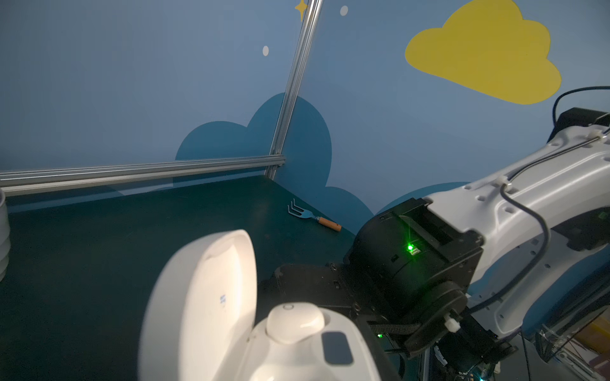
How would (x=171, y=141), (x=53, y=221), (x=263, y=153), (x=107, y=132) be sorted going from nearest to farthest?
1. (x=53, y=221)
2. (x=107, y=132)
3. (x=171, y=141)
4. (x=263, y=153)

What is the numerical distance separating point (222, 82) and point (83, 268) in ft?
1.64

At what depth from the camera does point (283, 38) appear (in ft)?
2.23

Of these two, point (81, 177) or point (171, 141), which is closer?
point (81, 177)

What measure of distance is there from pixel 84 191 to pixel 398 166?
2.683 ft

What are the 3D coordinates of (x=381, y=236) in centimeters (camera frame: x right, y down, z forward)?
(6.5, 1.8, 17.0)

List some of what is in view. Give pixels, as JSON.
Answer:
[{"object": "seated earbud", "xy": [294, 322]}]

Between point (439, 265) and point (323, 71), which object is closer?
point (439, 265)

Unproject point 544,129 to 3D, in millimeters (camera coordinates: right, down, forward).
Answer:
(584, -188, 512)

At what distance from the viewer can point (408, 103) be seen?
2.083 feet

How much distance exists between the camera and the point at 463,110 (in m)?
0.58

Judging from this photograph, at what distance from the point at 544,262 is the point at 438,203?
238 millimetres

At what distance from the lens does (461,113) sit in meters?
0.58

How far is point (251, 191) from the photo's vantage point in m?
0.76

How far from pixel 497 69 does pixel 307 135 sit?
0.55 metres

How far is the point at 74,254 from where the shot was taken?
1.195 feet

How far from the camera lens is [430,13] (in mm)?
563

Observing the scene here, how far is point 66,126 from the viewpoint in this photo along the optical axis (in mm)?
394
